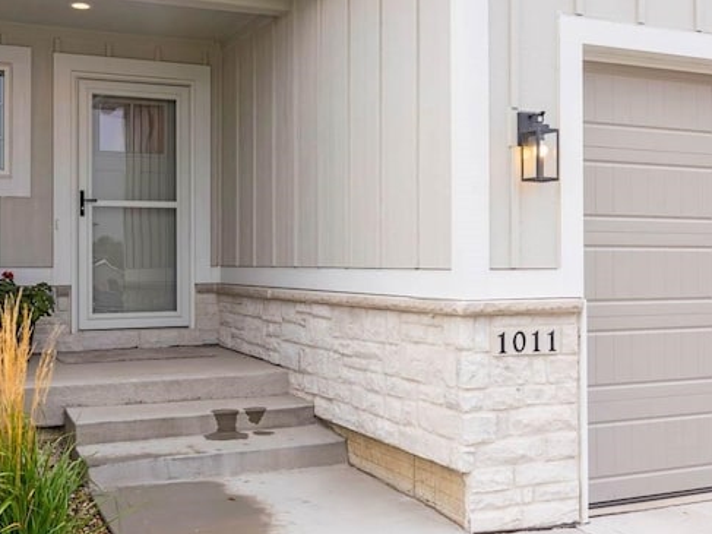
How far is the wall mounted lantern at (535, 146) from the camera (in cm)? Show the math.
Endpoints: (538, 111), (538, 182)
Actual span ~ 31.7 cm
Apparent span = 182 - 111 = 71 px
Focal length ~ 820 px
Distance = focal length * actual span / apparent span = 820 * 31.7 / 71 = 366.1 cm
